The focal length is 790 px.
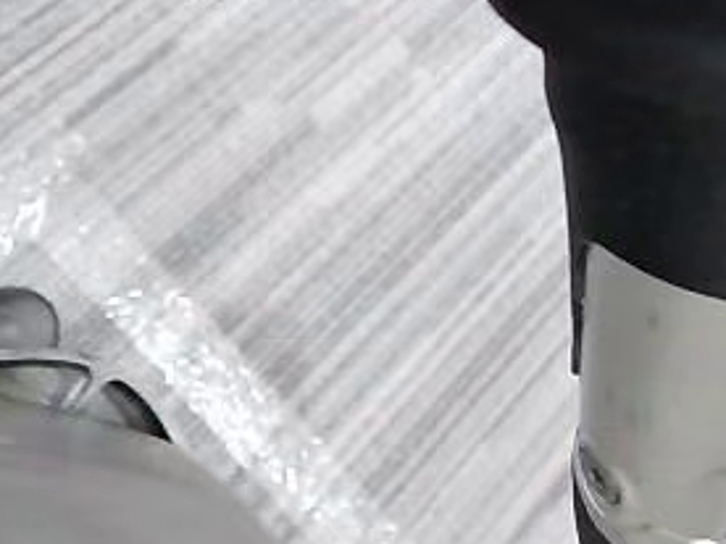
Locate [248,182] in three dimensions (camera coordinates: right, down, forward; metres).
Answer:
(-0.089, -0.070, 0.611)

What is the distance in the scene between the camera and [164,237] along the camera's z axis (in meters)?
0.584

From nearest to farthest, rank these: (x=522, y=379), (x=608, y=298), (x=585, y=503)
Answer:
(x=608, y=298) < (x=585, y=503) < (x=522, y=379)

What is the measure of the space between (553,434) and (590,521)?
0.628 metres

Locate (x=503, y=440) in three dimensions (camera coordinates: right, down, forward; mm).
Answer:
(114, 137, 696)

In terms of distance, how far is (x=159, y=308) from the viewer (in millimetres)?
582

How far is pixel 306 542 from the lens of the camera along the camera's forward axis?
62.6 cm

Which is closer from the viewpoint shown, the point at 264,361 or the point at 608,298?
the point at 608,298

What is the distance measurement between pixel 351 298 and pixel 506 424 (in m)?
0.173

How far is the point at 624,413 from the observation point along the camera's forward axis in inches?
3.72

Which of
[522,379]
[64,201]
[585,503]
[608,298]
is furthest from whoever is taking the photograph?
[522,379]

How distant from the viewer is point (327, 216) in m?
0.638

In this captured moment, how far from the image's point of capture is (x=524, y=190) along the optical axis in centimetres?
71.3

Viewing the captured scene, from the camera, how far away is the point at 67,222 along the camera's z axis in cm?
55.5

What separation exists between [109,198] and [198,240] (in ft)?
0.242

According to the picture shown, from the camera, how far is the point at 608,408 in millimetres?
96

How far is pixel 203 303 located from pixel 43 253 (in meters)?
0.122

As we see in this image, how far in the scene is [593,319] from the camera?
91 millimetres

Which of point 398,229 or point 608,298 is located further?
point 398,229

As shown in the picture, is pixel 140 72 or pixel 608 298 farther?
pixel 140 72

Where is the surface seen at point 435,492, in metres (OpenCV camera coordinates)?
(0.056, 0.174, 0.671)
